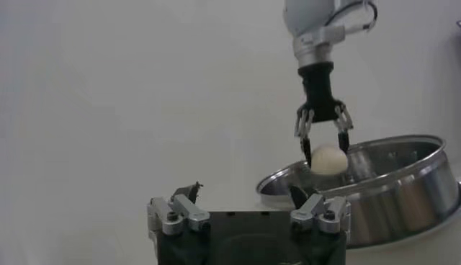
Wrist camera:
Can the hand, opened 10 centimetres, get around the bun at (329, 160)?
Yes
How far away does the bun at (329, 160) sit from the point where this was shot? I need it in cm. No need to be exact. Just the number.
43
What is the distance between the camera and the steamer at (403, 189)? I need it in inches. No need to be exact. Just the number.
10
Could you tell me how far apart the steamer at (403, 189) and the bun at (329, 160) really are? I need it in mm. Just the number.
162
